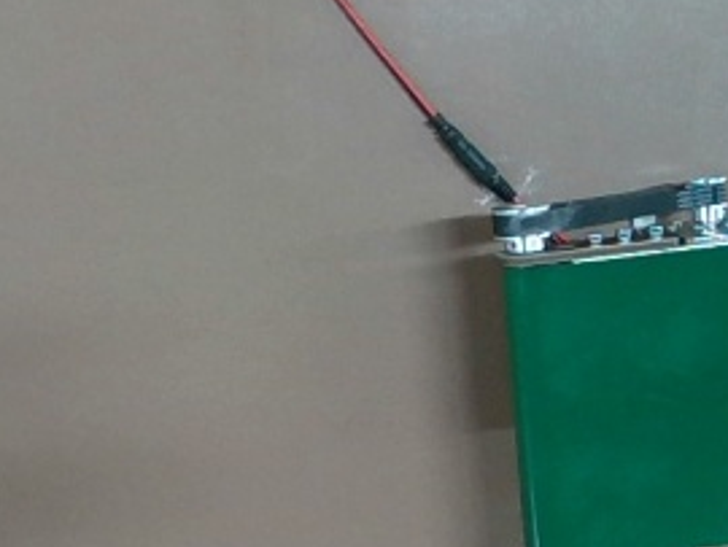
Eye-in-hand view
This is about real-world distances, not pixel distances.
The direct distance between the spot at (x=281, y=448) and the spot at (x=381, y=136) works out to 177 millimetres.
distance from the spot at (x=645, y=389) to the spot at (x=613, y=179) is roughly 118 millimetres
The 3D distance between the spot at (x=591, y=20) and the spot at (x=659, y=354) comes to 175 millimetres.
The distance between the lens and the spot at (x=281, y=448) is 571 millimetres.
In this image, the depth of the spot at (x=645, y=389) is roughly 519 millimetres.
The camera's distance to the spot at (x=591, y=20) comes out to 559 millimetres.
